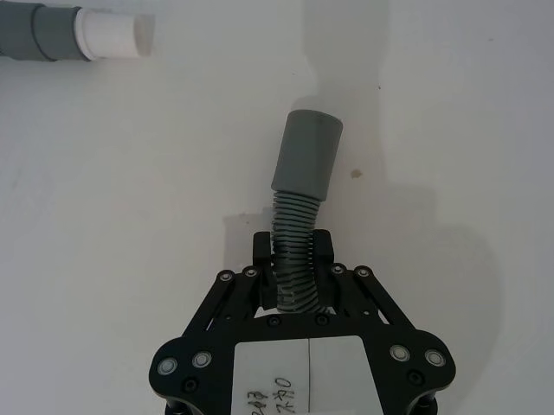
Q1. Length of the grey socket (longest side), in millimeters?
A1. 42

Q2. Looking at the grey socket, how wide is it, in millimeters?
A2. 28

Q3. Please tell me the depth of the grey socket as seen from the camera. Report lengths in millimeters.
A3. 170

